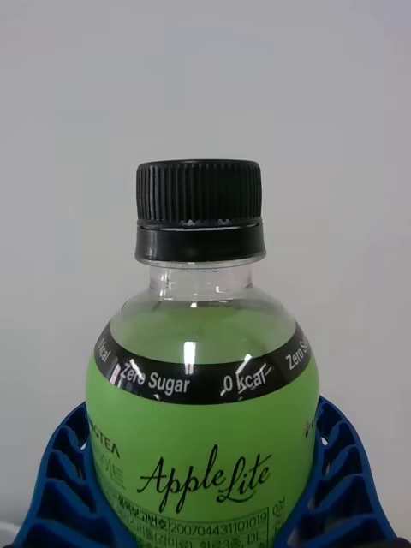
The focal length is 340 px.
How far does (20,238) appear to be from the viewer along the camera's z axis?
0.698 ft

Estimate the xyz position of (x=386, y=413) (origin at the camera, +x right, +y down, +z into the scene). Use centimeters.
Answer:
(11.5, 8.7, 20.9)

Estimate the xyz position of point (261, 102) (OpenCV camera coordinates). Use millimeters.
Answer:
(32, -96, 185)

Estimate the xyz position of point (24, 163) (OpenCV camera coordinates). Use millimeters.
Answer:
(-110, -68, 204)

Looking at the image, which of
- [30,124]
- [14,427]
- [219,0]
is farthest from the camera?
[14,427]

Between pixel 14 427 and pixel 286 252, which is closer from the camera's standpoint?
pixel 286 252

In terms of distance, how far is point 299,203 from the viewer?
0.192 m

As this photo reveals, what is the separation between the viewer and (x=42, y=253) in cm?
21.2

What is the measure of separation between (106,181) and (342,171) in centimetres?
13.7

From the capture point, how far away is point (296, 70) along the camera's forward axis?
18.0 centimetres

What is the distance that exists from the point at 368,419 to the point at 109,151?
9.05 inches

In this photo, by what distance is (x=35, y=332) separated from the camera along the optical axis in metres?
0.223

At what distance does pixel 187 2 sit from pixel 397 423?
27.6cm

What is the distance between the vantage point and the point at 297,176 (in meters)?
0.190

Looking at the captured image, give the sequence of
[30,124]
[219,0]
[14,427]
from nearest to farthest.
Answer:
[219,0]
[30,124]
[14,427]

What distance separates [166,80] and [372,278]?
164 millimetres

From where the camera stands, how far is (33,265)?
21.5cm

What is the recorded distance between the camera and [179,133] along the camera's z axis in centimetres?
19.3

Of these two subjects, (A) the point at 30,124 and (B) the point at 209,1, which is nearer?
(B) the point at 209,1

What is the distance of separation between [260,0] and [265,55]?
1.01 inches

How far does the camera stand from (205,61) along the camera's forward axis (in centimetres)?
18.4

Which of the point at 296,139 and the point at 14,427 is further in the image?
the point at 14,427

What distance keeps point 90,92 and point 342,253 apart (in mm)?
174
